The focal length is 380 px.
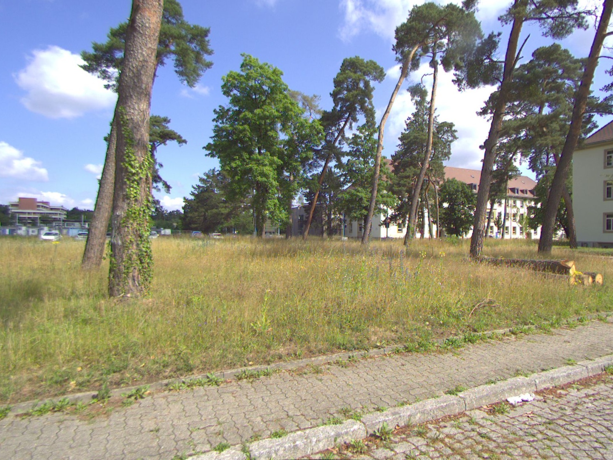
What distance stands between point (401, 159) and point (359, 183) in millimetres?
17414

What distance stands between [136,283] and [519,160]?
82.1 meters

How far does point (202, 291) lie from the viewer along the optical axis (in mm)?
6342

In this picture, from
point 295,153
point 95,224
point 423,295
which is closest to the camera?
point 423,295

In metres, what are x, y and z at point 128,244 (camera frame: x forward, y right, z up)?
(5.94, -2.74, -0.22)

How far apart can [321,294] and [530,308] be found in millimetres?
3680

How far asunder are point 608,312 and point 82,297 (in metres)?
9.06

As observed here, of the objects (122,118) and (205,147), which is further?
(205,147)

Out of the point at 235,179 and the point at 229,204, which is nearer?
the point at 235,179

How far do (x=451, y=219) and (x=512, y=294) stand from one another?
234ft

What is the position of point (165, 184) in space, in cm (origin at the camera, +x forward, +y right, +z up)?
(4373, -1603, 494)

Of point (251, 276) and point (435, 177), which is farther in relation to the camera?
point (435, 177)

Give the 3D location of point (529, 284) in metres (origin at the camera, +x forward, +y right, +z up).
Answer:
(7.61, 4.62, -1.09)

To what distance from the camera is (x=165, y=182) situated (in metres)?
43.6

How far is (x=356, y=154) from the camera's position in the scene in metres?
43.7

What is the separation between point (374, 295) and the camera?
244 inches

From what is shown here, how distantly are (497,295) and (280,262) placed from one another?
494 centimetres

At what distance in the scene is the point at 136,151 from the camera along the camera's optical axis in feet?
19.3

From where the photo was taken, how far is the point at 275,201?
38.1 meters

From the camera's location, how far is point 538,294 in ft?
24.0

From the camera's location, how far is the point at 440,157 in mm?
63010

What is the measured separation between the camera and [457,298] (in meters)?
6.73

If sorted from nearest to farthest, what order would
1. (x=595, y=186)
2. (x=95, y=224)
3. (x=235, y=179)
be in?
(x=95, y=224)
(x=235, y=179)
(x=595, y=186)
